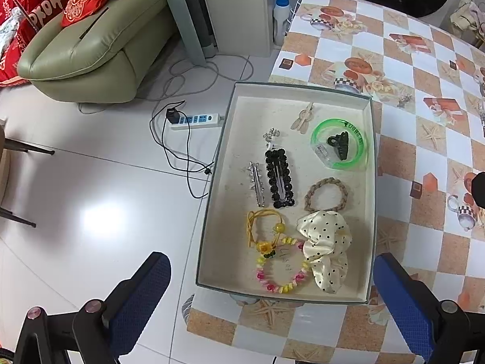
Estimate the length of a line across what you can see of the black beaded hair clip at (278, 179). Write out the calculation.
Actual size ≈ 8.0 cm
Opposite edges: (273, 149), (284, 206)
Apparent size = √((284 - 273)² + (206 - 149)²) = 58 px
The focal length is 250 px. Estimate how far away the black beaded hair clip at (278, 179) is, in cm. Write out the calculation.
Distance = focal length × actual size / apparent size = 250 × 8.0 / 58 = 34.5 cm
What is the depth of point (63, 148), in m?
1.010
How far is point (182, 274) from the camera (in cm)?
83.9
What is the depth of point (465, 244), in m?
0.296
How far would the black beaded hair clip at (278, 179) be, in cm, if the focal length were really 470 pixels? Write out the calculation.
Distance = focal length × actual size / apparent size = 470 × 8.0 / 58 = 64.8 cm
